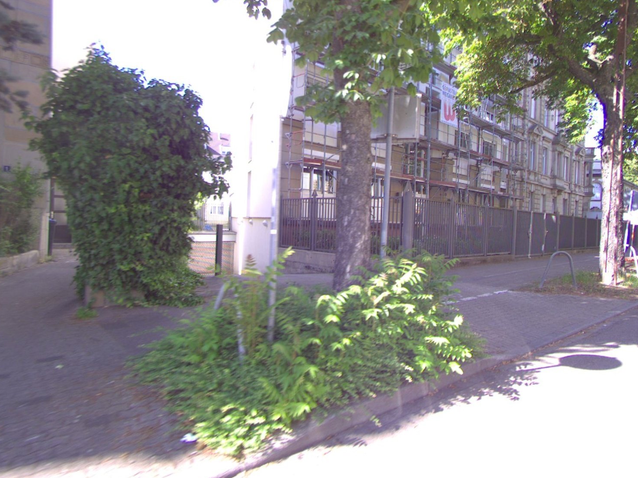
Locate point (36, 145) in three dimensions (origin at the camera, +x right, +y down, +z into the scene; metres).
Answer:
(-3.96, -1.27, 5.95)

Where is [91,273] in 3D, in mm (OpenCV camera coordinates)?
(-3115, 454, 5876)

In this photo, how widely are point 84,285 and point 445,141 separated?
19486 millimetres

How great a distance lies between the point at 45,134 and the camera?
566cm

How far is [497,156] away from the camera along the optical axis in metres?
26.5

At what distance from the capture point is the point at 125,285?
20.4ft

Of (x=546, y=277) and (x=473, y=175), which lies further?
(x=473, y=175)

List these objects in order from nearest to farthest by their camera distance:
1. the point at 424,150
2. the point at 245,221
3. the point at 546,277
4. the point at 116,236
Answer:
1. the point at 116,236
2. the point at 546,277
3. the point at 424,150
4. the point at 245,221

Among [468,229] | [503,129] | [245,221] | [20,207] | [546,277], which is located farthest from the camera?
[503,129]

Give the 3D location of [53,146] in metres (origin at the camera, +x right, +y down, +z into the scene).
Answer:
(-3.51, -1.18, 5.63)

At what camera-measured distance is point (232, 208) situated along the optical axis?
3061 centimetres

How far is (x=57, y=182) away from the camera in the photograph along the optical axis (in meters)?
5.67

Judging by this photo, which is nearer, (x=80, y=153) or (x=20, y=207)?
(x=80, y=153)

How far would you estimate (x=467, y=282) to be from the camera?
10.3 metres

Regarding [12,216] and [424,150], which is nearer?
[12,216]

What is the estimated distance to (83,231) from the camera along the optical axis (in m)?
5.72

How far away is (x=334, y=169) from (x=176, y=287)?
12.2m

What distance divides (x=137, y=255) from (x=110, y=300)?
0.71 metres

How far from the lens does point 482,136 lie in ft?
89.1

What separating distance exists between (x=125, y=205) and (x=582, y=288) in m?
9.71

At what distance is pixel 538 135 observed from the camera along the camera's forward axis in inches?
1328

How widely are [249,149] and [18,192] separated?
15.5 m

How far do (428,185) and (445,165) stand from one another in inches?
160
